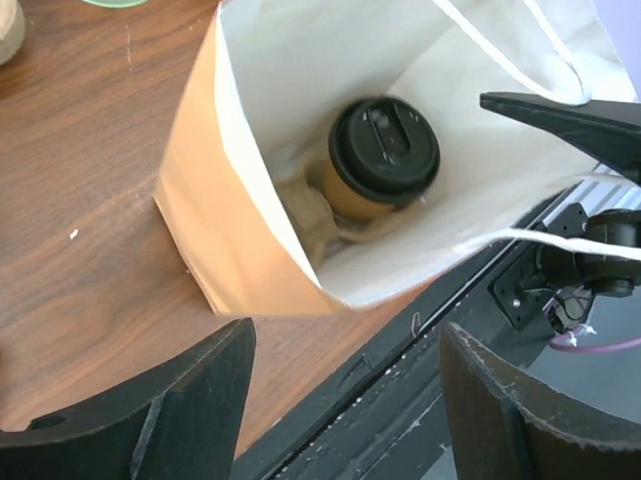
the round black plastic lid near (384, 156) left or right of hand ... right
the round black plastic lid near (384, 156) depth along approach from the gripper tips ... 7.7 inches
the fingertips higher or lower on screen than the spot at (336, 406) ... higher
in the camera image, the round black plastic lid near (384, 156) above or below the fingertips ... above
